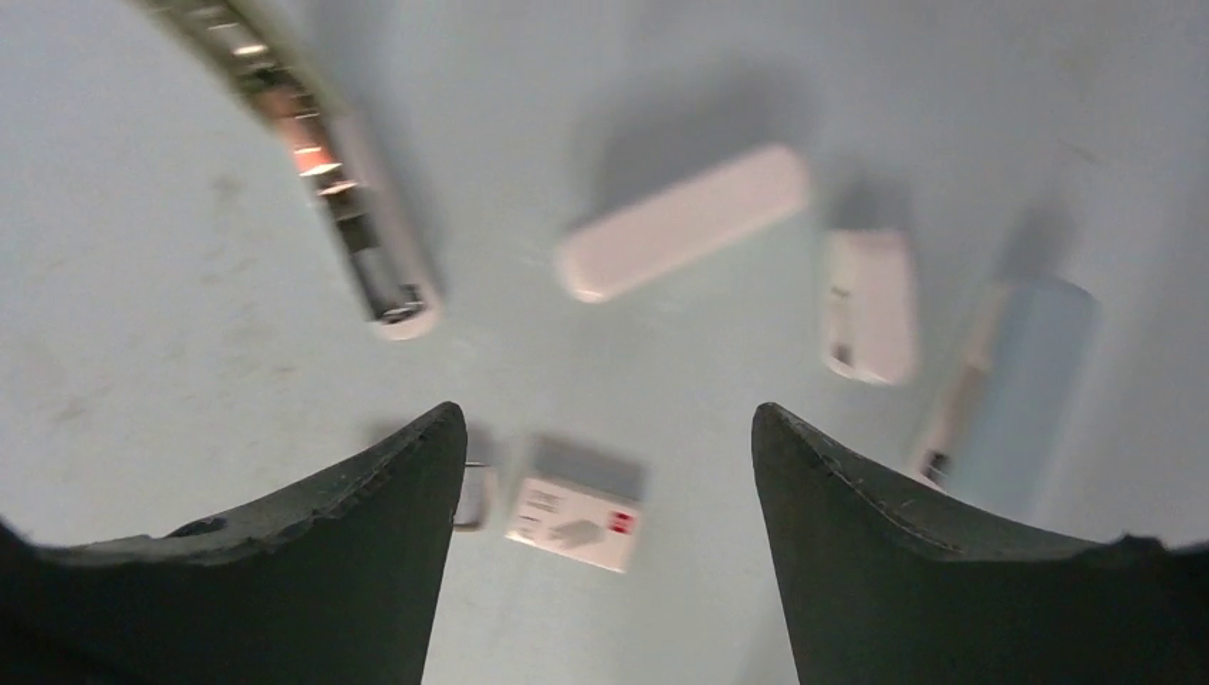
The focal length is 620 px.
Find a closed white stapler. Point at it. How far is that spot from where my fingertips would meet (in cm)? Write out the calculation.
Where the fingertips would meet: pixel (606, 417), depth ≈ 14.9 cm
Closed white stapler: pixel (683, 220), depth ≈ 23.1 cm
Forward = object depth - fingertip depth = 23.1 - 14.9 = 8.2 cm
Right of the fingertips ≈ 2.9 cm
Down from the fingertips ≈ -6.4 cm
Distance = √(forward² + right² + down²) = √(8.2² + 2.9² + (-6.4)²) = 10.8 cm
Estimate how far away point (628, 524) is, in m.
0.271
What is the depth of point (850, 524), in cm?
8.8
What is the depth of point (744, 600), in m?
0.293
